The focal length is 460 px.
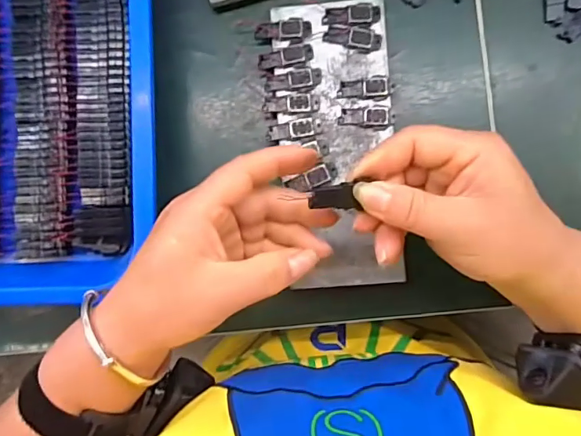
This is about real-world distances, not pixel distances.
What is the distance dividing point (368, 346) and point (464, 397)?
0.102m

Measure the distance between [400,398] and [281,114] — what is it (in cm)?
19.8

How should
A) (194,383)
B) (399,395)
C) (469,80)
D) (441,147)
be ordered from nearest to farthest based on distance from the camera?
(441,147), (399,395), (194,383), (469,80)

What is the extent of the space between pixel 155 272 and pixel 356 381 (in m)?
0.133

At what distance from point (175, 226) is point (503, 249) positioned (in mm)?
160

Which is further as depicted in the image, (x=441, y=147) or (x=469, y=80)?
(x=469, y=80)

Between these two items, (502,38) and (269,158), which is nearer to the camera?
(269,158)

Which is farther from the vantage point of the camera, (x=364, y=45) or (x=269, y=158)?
(x=364, y=45)

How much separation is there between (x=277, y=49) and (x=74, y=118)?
0.496 feet

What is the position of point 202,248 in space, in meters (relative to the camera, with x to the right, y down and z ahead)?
(-0.043, 0.015, 0.225)

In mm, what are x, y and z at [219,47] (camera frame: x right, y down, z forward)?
(-51, -124, 334)

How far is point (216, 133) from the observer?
334mm

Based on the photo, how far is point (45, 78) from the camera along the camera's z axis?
1.069 feet

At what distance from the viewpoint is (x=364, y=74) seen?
1.048 feet

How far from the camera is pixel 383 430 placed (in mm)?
244

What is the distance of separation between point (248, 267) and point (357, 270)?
0.106 m

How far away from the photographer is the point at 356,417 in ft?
0.822

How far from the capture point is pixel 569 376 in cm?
24.6

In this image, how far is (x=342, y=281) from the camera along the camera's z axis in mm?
314

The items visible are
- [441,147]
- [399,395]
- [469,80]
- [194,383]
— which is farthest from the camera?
[469,80]

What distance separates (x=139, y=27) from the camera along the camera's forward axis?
0.294 m

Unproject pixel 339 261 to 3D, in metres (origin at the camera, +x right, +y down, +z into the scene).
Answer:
(0.034, 0.030, 0.313)

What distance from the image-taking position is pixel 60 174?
324mm
